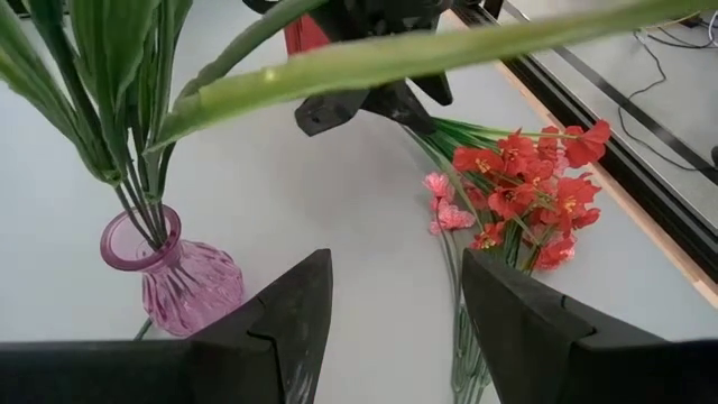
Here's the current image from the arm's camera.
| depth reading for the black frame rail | 0.31 m. |
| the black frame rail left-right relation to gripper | Right. |
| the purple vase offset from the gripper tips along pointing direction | 0.08 m. |
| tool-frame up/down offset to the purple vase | 0.06 m down. |
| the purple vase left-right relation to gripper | Left. |
